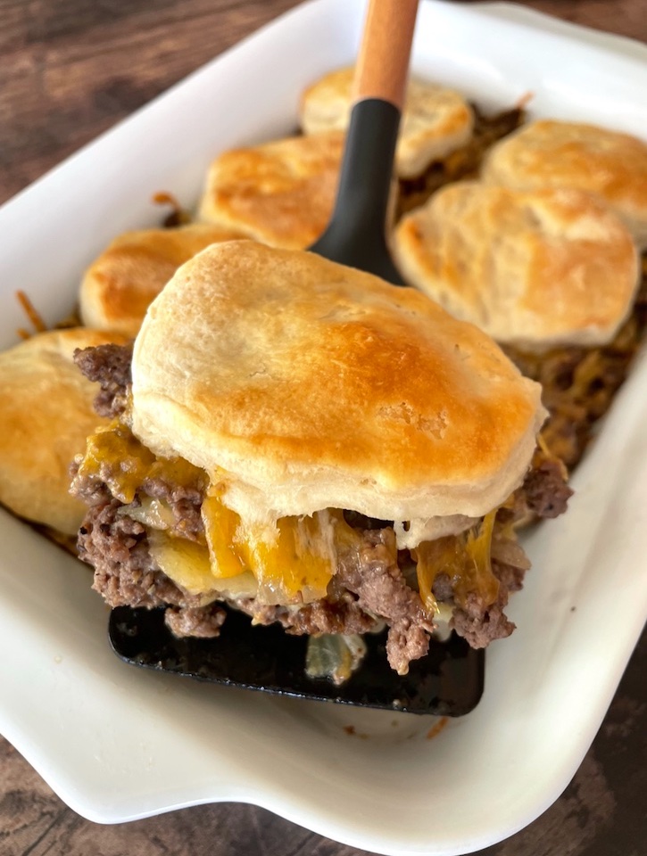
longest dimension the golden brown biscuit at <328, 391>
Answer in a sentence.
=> It comes to about 3.3 inches.
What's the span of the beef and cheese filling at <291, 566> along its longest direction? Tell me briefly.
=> About 3.7 inches, I think.
